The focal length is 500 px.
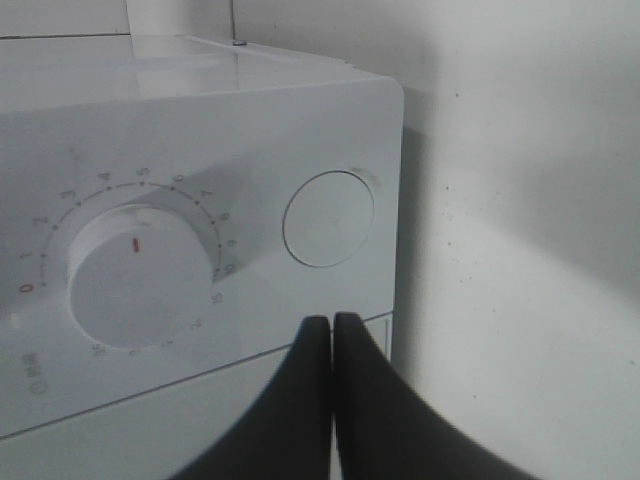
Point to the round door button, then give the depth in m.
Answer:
(329, 218), 0.172 m

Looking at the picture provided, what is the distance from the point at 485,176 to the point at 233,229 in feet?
0.274

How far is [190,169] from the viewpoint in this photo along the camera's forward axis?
0.471ft

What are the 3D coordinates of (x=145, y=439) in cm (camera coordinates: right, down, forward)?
(-5.8, 7.2, 16.8)

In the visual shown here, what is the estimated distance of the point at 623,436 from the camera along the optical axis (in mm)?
129

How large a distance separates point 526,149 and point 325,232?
69mm

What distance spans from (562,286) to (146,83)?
138 millimetres

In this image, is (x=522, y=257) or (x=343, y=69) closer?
(x=522, y=257)

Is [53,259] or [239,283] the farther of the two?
[239,283]

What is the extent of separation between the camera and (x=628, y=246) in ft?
0.398

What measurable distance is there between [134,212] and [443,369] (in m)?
0.129

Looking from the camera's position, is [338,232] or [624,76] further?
[338,232]

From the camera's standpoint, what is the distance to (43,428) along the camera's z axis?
5.90 inches

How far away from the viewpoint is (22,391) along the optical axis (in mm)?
143

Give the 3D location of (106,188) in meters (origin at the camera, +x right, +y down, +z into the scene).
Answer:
(-0.057, -0.009, 0.135)

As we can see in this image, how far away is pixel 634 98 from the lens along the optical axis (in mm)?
116

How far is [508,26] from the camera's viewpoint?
14.8 cm

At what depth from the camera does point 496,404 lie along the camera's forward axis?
170mm
